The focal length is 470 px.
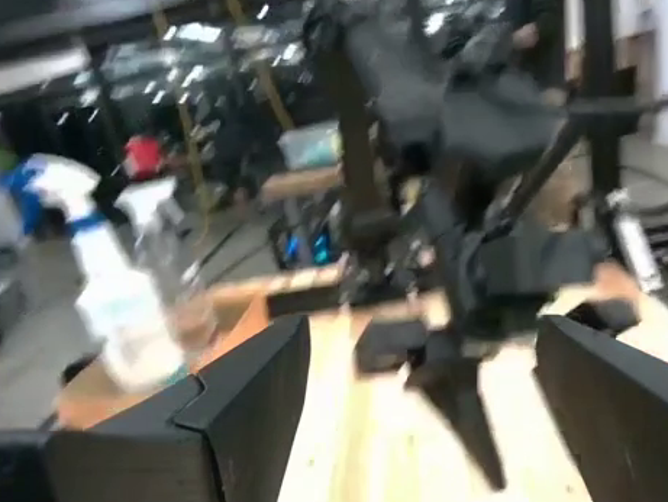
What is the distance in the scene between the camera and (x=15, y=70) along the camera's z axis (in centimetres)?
497.2

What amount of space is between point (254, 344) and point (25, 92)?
6014mm

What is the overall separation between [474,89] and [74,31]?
560.9 cm

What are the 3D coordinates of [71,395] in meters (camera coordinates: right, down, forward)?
(-0.306, 0.170, 0.585)

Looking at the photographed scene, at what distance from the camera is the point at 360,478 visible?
16.63 inches

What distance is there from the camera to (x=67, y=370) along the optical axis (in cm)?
70.4

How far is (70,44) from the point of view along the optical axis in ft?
15.97

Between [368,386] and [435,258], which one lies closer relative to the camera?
[435,258]

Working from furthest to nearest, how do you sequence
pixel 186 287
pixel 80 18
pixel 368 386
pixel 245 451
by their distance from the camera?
pixel 80 18 → pixel 186 287 → pixel 368 386 → pixel 245 451

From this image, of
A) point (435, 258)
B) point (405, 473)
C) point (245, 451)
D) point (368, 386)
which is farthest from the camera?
point (368, 386)

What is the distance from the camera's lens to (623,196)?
2.105 feet

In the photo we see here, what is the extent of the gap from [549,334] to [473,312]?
17.9cm

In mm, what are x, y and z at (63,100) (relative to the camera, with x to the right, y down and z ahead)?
(-2699, -1507, 5031)

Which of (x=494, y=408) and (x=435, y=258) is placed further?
(x=494, y=408)

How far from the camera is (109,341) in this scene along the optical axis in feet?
1.94

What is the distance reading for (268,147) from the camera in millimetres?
4911

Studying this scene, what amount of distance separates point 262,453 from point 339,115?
0.55m

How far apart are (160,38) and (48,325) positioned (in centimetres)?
286.6

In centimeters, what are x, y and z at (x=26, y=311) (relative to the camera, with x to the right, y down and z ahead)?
(-250.8, 49.6, 413.6)

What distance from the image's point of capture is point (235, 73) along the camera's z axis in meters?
4.80

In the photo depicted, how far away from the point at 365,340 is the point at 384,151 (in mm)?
158

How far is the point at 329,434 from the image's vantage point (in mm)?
489

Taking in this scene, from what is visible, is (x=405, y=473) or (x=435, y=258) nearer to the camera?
(x=435, y=258)
